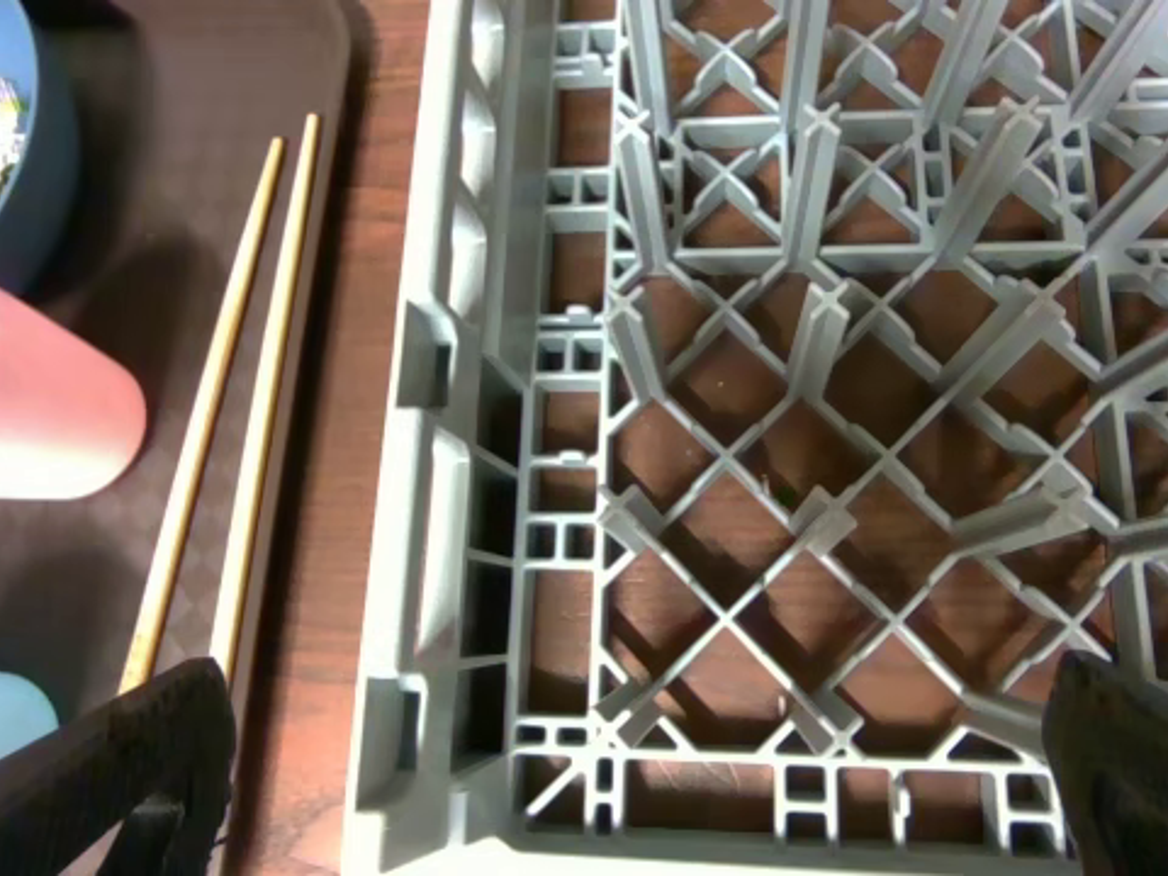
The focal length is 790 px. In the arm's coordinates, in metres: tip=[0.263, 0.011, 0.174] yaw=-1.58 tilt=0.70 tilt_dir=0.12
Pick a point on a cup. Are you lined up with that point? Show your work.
Cup: pixel (6, 402)
Where the gripper would land if lowered straight down: (703, 678)
Error right in the image ≈ -0.208 m
Error up in the image ≈ 0.080 m
Image right, in the arm's axes = (cos(yaw), sin(yaw)) = (cos(-1.58), sin(-1.58)) = (-0.009, -1.000)
Image up, in the arm's axes = (-sin(yaw), cos(yaw)) = (1.000, -0.009)
Move = error right × image right + error up × image up = -0.208 × (-0.009, -1.000) + 0.080 × (1.000, -0.009) = (0.082, 0.207) m
Target = tip + move = (0.263, 0.011) + (0.082, 0.207) = (0.345, 0.218) m
Length of the move = √(0.082² + 0.207²) = 0.223 m
Lined up (within 0.02 m)? 0.223 ≥ 0.02, so no
